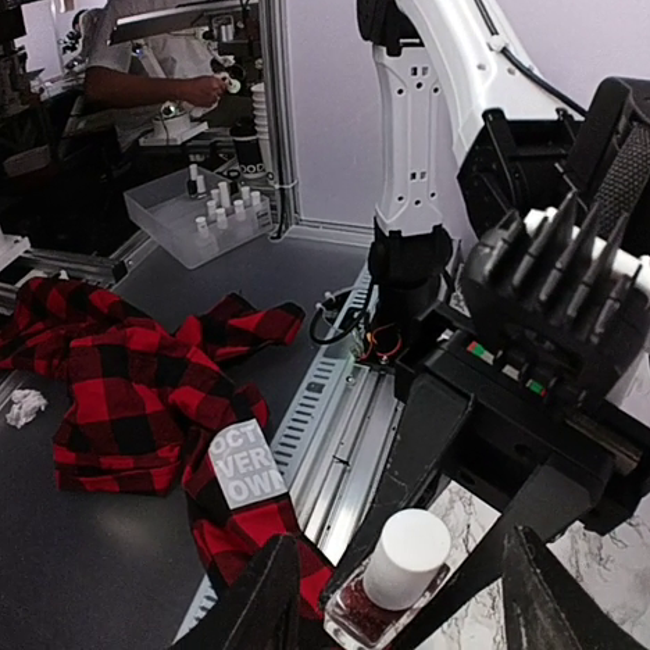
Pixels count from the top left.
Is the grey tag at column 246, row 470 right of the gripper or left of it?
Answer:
left
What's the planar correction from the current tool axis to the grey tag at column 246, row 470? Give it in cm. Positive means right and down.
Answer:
-12.2, 18.7
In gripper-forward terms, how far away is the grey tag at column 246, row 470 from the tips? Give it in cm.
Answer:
21.1
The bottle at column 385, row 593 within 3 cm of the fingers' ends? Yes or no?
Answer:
Yes.
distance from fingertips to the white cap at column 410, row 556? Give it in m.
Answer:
0.002
